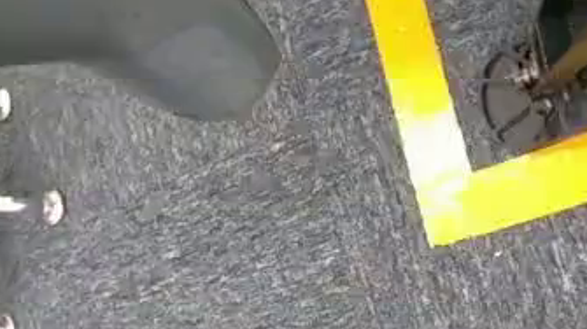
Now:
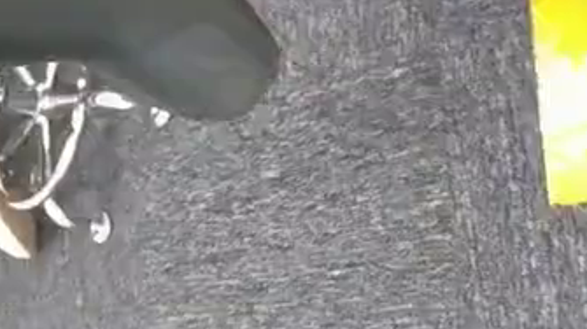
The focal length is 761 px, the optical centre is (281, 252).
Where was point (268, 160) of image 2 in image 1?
[167, 241]
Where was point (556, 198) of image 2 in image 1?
[435, 240]
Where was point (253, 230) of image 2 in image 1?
[160, 310]
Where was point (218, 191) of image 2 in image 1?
[121, 278]
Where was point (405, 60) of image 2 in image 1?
[282, 135]
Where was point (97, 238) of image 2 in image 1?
out of view
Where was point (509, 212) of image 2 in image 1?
[396, 258]
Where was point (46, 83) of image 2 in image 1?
out of view
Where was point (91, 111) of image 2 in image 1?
out of view
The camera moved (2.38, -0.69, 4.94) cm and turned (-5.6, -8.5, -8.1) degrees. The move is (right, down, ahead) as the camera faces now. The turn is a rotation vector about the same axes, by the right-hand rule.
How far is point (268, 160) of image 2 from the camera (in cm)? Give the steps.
Same point in image 1: (167, 241)
Lens distortion: small
With the camera's turn undone = (167, 241) rotated by (5.6, 8.5, 8.1) degrees = (288, 159)
Disparity in x = 288 - 268 = 20 px
Pixels from centre = 288 - 281 = 7 px
Depth = (focal length · move right - pixels from centre · move ahead) / disparity = (761 · 2.38 - 7 · 4.94) / 20 = (1811.18 - 34.58) / 20 = 1776.6 / 20 = 88.8 cm
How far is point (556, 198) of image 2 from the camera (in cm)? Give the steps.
Same point in image 1: (435, 240)
Lens distortion: small
With the camera's turn undone = (435, 240) rotated by (5.6, 8.5, 8.1) degrees = (563, 194)
Disparity in x = 563 - 556 = 7 px, too small to triangulate
Depth by eye ≈ 66.9 cm
